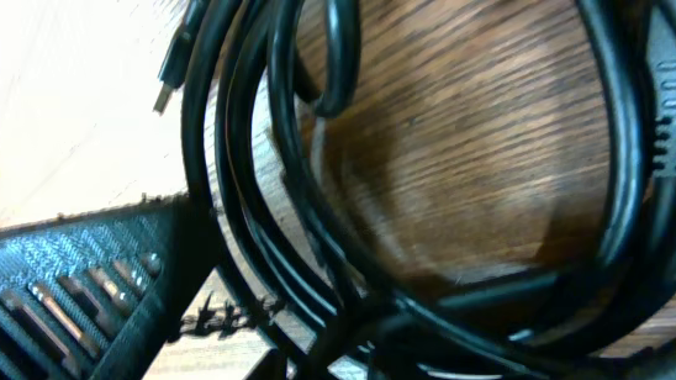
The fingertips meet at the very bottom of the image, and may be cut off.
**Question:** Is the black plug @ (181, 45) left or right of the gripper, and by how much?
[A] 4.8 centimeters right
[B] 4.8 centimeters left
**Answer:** B

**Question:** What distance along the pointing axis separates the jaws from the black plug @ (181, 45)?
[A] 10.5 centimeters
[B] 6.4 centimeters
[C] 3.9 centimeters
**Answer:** B

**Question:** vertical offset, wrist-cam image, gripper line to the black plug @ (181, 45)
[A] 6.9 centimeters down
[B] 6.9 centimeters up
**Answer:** B

